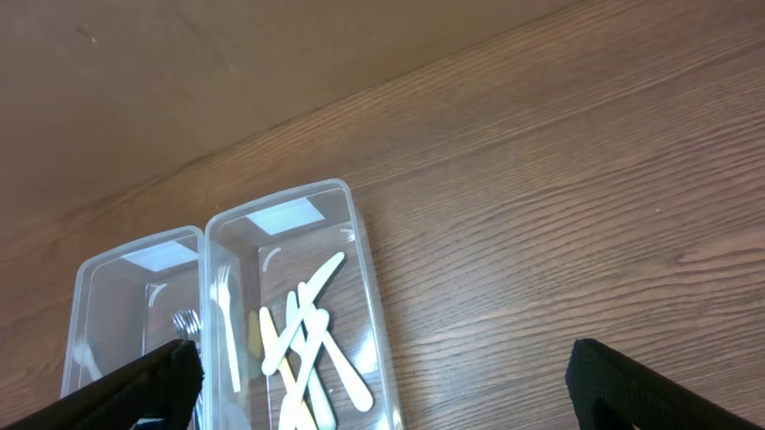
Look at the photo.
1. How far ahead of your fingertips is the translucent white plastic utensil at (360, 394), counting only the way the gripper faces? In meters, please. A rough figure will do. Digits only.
0.24
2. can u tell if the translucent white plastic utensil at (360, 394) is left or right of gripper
left
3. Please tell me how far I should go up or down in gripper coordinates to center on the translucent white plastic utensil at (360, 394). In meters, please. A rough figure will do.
0.29 down
